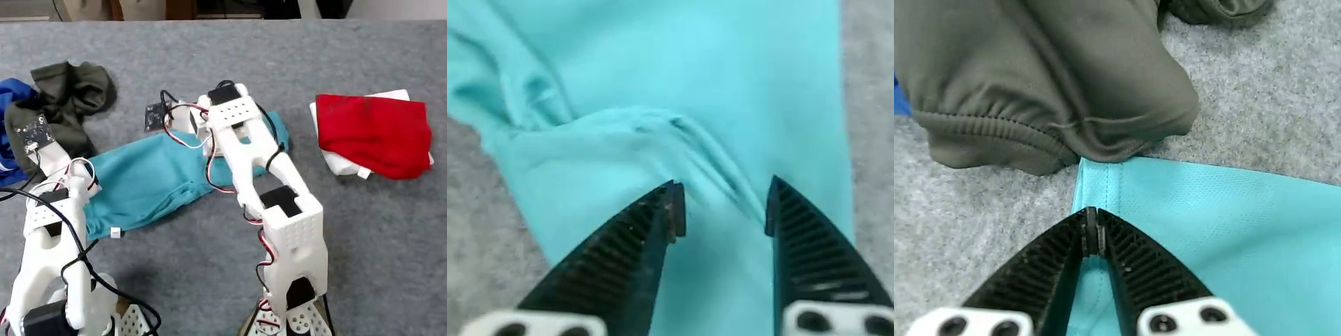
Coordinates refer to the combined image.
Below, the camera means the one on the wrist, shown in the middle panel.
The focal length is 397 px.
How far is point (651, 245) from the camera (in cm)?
10.5
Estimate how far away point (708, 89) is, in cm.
13.8
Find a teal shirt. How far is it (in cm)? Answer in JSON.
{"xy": [692, 40], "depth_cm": 13.2}
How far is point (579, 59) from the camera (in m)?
0.130
